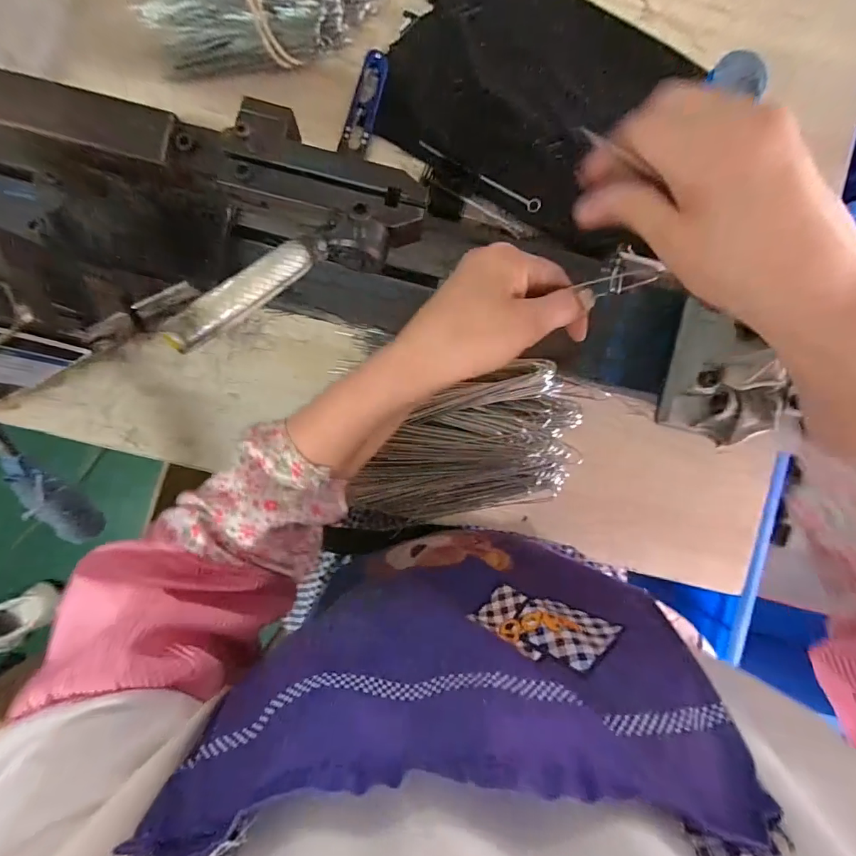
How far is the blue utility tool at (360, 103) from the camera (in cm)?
38.4
